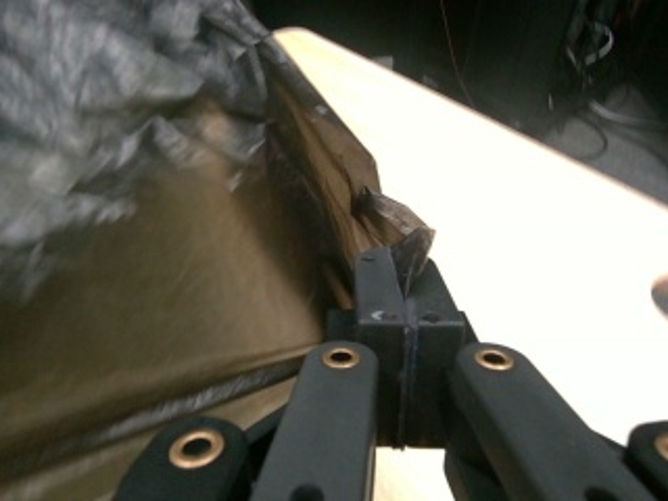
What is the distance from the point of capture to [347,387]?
0.063 meters

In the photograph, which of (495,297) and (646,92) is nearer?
(495,297)

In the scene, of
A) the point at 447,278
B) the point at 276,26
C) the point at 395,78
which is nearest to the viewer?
the point at 447,278

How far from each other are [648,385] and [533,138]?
63.16 inches

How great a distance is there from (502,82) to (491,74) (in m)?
0.047

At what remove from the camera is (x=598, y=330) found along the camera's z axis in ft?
0.892

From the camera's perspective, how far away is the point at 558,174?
0.380m

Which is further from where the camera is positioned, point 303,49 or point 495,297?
point 303,49

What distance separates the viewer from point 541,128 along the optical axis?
5.468ft

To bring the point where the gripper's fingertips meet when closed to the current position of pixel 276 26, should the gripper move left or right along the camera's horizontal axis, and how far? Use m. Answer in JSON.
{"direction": "left", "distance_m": 0.185}

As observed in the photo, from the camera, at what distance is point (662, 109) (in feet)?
5.323

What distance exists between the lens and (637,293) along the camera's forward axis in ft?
0.957

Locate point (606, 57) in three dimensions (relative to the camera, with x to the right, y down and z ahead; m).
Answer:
(1.031, -0.731, 1.682)

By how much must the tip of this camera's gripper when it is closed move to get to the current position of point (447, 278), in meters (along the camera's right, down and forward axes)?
(0.065, 0.012, 0.190)

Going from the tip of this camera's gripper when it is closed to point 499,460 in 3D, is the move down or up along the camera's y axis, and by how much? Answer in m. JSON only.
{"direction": "down", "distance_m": 0.019}

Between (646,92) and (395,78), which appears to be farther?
(646,92)

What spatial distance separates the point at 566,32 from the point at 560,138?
403 millimetres

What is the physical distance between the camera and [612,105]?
70.13 inches

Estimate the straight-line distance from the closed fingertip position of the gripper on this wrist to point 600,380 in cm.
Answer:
20.6

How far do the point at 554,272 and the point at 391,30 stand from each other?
60.68 inches

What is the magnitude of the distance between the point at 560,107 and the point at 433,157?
5.132ft

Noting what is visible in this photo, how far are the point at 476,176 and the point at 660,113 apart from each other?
5.633 feet

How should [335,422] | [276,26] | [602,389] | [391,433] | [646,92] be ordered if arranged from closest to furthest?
[335,422] → [391,433] → [602,389] → [276,26] → [646,92]

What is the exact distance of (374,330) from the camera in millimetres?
78

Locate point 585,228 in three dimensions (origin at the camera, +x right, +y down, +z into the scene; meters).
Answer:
(0.188, -0.016, 0.334)

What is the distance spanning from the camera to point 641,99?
1.785 meters

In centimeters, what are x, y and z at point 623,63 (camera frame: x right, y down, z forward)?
(115.0, -74.4, 176.6)
